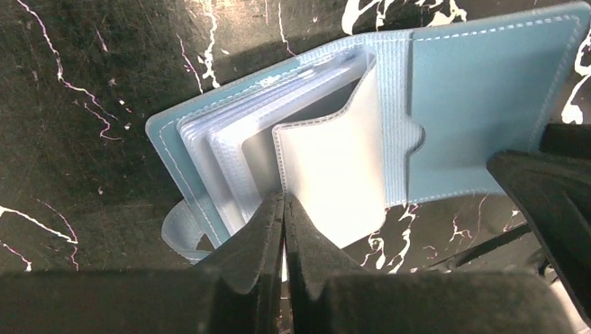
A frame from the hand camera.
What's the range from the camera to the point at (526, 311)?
about 3 centimetres

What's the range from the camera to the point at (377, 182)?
about 18 centimetres

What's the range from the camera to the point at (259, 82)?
about 14 centimetres

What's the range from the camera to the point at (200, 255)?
about 18 centimetres

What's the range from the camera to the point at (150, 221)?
about 16 centimetres

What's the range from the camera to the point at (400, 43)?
about 14 centimetres

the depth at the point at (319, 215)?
about 17 centimetres

